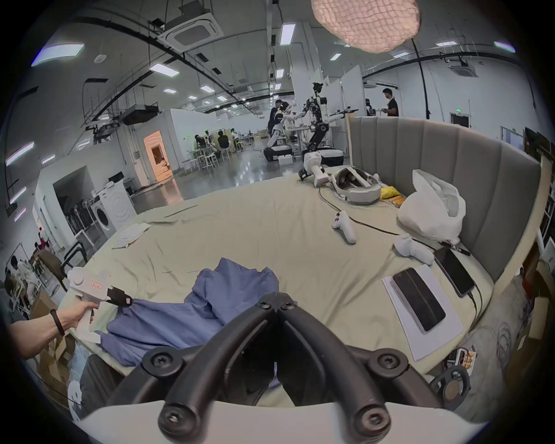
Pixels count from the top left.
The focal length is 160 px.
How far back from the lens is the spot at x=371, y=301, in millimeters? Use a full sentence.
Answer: Seen from the camera, the spot at x=371, y=301 lies at a depth of 289 mm.
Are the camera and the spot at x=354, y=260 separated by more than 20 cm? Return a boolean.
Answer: true
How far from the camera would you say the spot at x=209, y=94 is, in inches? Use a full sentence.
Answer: Along the camera's viewing axis, the spot at x=209, y=94 is 216.9 in out.
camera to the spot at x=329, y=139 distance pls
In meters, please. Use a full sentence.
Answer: In this image, the depth of the spot at x=329, y=139 is roughly 3.947 m.
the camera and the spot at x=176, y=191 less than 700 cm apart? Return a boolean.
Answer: true
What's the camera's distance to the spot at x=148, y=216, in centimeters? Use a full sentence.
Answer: The spot at x=148, y=216 sits 100.9 cm from the camera.
